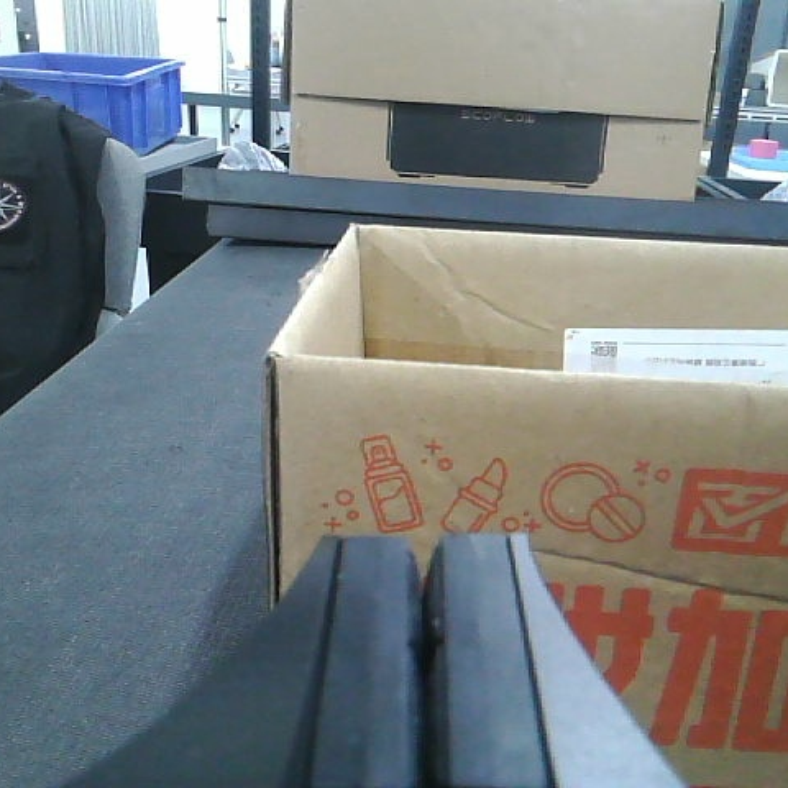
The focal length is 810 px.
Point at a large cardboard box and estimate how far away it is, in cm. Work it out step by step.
Position in the image: (501, 91)
Opposite edges: (291, 100), (708, 100)
Size in pixels = 708 - 291 = 417 px
Actual size ~ 46.0 cm
Distance = focal length * actual size / size in pixels = 810 * 46.0 / 417 = 89.4 cm
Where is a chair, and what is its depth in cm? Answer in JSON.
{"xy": [0, 258], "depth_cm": 98.2}
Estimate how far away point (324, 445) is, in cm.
20.5
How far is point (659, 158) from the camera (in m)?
0.922
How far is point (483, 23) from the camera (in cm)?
87.5
